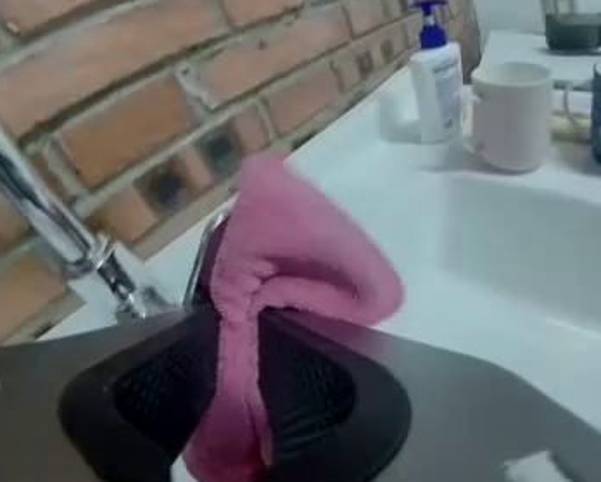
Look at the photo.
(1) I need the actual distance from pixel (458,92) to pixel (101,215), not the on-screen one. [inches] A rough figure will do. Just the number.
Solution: 16
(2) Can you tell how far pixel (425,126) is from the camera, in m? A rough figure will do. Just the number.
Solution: 0.30
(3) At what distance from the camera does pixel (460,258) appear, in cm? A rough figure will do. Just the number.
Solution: 23
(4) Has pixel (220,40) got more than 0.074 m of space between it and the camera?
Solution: Yes.
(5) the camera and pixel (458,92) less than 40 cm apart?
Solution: Yes.
